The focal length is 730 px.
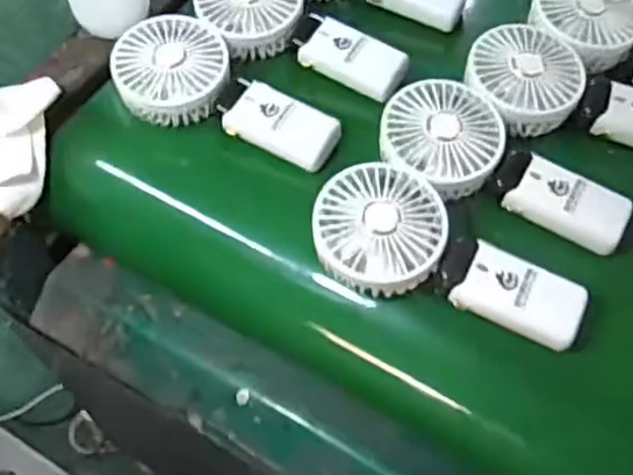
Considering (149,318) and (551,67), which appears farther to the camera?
(149,318)

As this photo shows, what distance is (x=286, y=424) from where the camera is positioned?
23.53 inches

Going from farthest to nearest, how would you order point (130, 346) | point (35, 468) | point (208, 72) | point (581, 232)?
point (35, 468) > point (130, 346) > point (208, 72) > point (581, 232)

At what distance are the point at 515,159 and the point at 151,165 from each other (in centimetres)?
29.9

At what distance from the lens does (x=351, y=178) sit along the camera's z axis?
494 mm

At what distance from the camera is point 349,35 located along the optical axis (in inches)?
22.81

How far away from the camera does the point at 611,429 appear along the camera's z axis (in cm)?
55.0

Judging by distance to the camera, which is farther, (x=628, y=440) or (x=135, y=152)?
(x=135, y=152)

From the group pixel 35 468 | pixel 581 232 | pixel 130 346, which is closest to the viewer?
pixel 581 232

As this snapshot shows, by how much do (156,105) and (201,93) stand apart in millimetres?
37

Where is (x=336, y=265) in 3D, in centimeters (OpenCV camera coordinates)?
(1.3, 1.7, 47.1)

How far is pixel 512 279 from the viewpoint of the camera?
0.47 meters

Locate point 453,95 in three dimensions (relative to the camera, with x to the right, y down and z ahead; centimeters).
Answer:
(10.3, -10.7, 53.6)

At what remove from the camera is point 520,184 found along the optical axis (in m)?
0.51

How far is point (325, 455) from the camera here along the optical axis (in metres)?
0.59

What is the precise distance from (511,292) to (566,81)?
180 millimetres

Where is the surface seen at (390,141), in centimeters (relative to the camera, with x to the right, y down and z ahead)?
(5.4, -7.0, 51.8)

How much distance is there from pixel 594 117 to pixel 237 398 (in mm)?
362

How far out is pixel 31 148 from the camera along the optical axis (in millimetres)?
563

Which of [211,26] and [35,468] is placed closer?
[211,26]

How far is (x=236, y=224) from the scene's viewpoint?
2.019 feet

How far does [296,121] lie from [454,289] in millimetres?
176

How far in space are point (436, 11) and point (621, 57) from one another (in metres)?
0.16
